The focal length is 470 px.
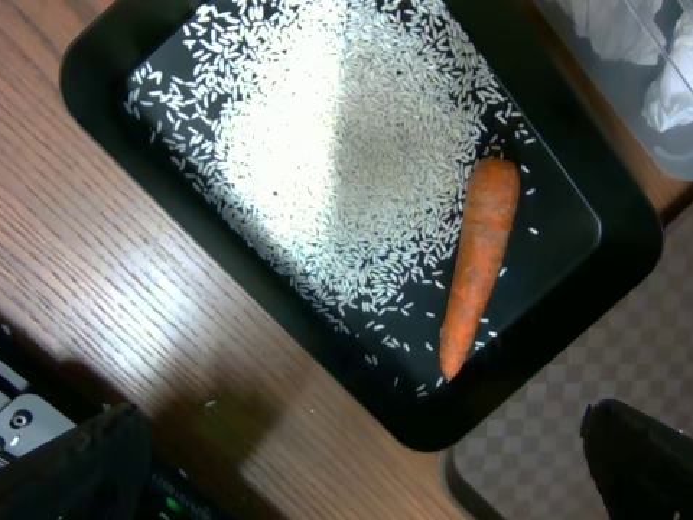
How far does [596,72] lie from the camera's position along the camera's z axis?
258 mm

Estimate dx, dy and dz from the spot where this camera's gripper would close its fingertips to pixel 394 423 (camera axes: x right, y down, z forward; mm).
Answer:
(25, 59, 170)

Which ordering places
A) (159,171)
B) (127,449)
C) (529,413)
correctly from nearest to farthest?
1. (127,449)
2. (159,171)
3. (529,413)

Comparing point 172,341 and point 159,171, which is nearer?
point 159,171

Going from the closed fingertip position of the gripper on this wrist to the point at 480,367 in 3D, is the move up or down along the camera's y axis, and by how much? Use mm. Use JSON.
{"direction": "down", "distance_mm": 33}

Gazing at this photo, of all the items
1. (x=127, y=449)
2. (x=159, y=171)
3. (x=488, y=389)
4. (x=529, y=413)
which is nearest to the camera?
(x=127, y=449)

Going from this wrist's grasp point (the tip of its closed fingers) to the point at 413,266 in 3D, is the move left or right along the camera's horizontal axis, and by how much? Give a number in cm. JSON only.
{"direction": "right", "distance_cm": 3.7}

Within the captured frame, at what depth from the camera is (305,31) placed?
9.67 inches

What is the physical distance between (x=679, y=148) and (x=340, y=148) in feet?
0.61

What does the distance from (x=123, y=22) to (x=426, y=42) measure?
0.491ft

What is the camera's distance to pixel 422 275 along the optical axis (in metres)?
0.28

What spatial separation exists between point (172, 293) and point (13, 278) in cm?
8.4

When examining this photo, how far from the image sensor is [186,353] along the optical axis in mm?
277

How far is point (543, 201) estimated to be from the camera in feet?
0.91

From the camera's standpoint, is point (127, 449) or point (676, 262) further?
point (676, 262)

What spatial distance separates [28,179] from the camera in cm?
25.0

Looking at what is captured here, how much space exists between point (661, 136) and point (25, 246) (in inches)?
13.90

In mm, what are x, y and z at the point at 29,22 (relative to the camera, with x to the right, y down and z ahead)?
(-157, -118, 236)

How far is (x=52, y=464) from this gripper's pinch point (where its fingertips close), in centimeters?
5.2

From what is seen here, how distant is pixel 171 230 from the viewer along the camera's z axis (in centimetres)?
26.2

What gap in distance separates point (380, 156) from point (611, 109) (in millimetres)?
142

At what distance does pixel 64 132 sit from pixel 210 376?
0.15 metres

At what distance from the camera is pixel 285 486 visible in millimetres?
300

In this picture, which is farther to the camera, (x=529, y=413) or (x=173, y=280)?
(x=529, y=413)

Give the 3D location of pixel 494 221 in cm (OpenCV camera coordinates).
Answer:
(7.9, -2.0, 24.8)

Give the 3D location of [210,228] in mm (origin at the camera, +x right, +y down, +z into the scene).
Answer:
(-73, -17, 256)

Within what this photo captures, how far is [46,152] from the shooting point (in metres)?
0.25
